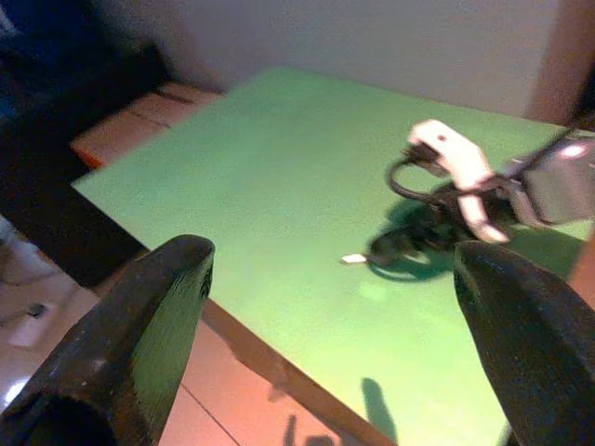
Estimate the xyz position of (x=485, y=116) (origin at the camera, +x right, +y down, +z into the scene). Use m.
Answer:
(0.263, -0.154, 0.534)

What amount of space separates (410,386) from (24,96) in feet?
3.30

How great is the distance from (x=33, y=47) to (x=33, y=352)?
2.576ft

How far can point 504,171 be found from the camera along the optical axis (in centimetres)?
27.8

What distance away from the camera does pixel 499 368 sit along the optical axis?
0.08 m

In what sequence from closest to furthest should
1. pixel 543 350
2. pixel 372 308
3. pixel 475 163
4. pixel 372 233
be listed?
pixel 543 350
pixel 475 163
pixel 372 308
pixel 372 233

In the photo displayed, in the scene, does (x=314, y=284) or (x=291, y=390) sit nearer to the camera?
(x=314, y=284)

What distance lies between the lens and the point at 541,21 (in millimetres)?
435

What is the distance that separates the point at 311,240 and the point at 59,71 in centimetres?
86.5

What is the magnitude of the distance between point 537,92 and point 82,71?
94.0 centimetres

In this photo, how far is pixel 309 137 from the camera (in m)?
0.56

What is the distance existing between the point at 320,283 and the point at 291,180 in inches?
6.61

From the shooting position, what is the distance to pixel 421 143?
28.7cm

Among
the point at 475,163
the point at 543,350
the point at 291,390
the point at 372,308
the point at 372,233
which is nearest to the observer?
the point at 543,350

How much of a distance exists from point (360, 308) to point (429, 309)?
0.205 feet

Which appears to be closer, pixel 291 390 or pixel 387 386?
pixel 387 386

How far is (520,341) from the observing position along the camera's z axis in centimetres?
7.2

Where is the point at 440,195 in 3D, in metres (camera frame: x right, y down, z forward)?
(0.108, -0.023, 0.291)

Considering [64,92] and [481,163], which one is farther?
[64,92]

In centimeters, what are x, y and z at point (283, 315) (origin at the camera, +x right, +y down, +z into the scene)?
(-1.7, 8.7, 36.4)

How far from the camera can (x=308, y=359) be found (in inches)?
13.03

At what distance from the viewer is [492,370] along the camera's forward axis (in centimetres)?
8.1

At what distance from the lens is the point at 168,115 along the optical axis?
874 millimetres
